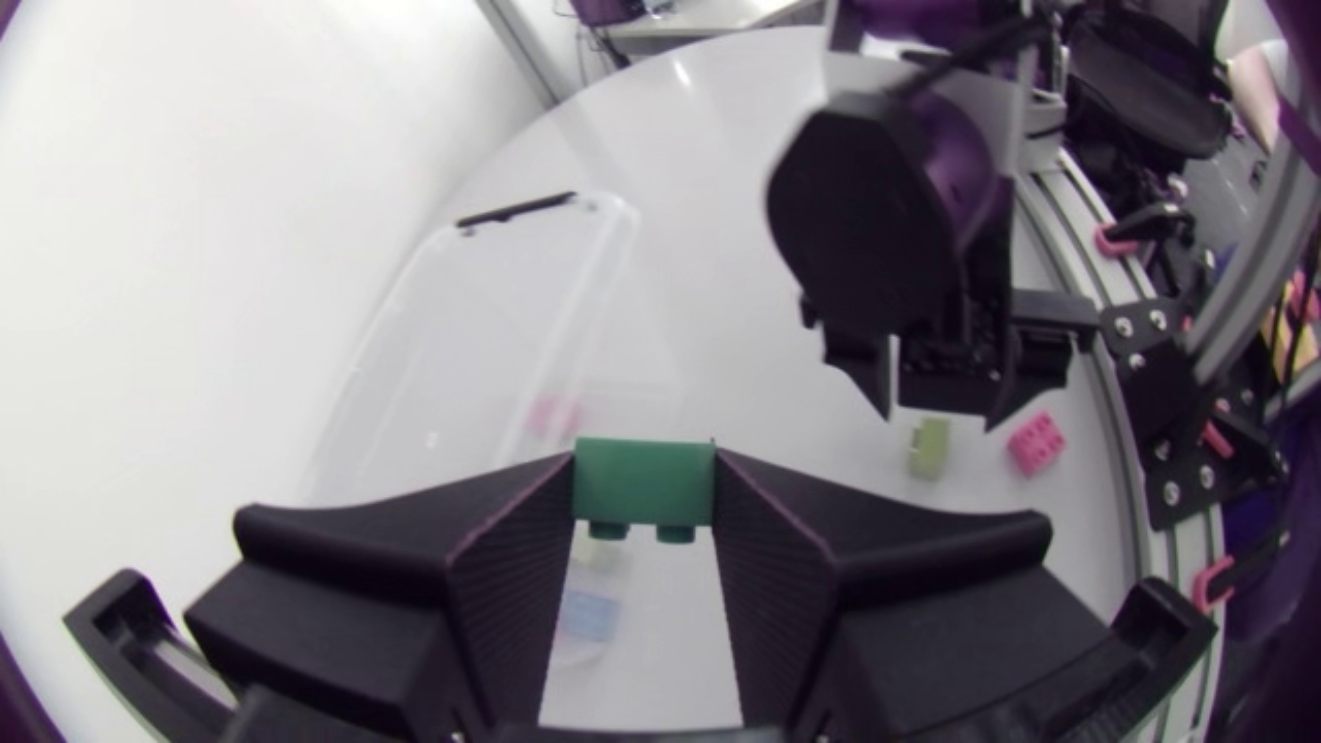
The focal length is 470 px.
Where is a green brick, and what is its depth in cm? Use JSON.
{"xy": [645, 481], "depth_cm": 9.9}
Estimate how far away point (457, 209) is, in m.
0.796
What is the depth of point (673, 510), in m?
0.097
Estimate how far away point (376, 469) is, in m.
0.283
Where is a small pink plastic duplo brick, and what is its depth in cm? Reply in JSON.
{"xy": [1035, 442], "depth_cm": 21.0}
